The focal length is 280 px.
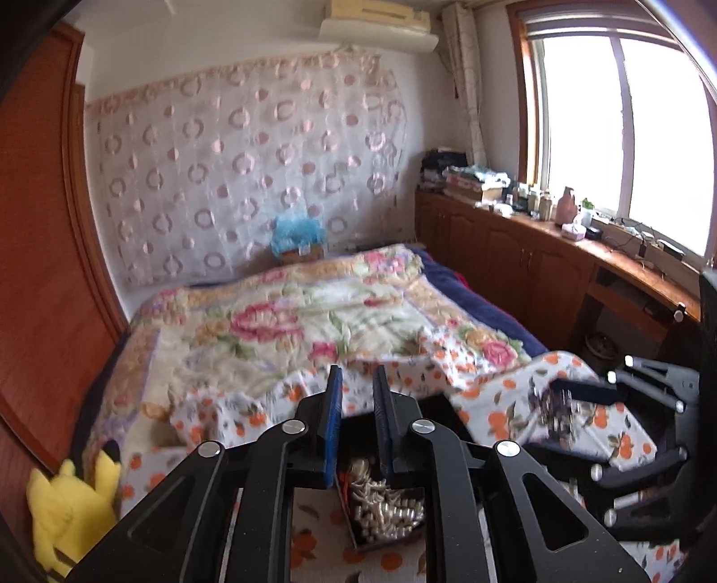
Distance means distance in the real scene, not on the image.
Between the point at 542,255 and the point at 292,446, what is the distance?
1478 millimetres

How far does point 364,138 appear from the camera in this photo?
173.4cm

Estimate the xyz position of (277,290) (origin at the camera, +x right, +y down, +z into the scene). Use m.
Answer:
(-0.355, -0.064, 1.177)

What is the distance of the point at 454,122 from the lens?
179.9 cm

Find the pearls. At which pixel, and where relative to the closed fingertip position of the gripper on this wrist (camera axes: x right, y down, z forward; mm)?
(386, 507), offset (24, 135, 55)

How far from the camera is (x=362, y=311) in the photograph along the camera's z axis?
40.42 inches

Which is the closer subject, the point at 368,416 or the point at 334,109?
the point at 368,416

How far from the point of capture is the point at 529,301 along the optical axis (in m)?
1.31

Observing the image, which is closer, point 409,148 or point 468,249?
point 468,249

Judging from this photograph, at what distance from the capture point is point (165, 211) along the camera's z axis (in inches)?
57.76

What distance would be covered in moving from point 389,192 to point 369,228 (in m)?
0.33

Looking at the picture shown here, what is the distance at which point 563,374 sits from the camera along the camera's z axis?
12.95 inches

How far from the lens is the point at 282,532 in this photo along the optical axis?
0.137 ft

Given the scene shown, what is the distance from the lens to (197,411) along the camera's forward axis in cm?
51.3

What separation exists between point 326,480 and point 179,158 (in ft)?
6.59

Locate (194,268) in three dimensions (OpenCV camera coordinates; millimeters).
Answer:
(-1195, -267, 1750)

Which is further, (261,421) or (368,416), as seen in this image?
(261,421)

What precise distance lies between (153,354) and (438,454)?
1023 mm
